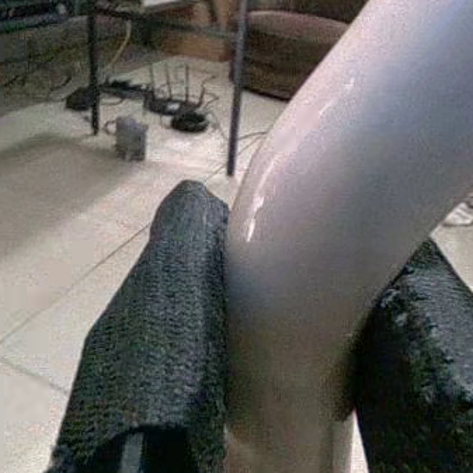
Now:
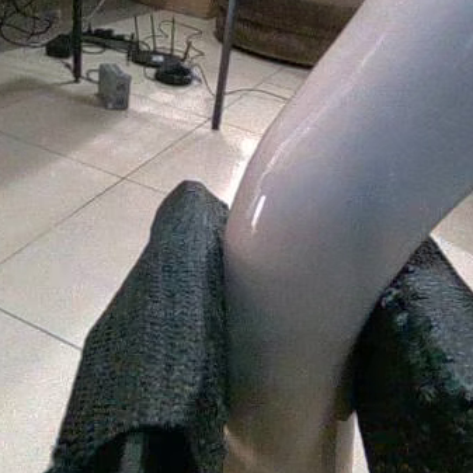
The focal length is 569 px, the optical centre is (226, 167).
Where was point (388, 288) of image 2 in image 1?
on the gripper
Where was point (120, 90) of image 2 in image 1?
[136, 141]
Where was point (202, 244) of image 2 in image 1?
on the gripper
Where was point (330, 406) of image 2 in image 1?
on the gripper
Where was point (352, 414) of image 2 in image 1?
on the gripper
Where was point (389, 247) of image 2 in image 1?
on the gripper
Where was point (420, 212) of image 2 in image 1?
on the gripper
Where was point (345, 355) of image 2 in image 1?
on the gripper
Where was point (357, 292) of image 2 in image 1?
on the gripper
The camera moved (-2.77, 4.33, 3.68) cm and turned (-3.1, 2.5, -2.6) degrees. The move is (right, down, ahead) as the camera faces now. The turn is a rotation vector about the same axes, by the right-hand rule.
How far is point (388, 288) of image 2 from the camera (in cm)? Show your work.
In image 1: it moves with the camera, so can't triangulate
Estimated depth: about 6.5 cm
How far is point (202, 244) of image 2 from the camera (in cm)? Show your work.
In image 1: it moves with the camera, so can't triangulate
Estimated depth: about 7.7 cm
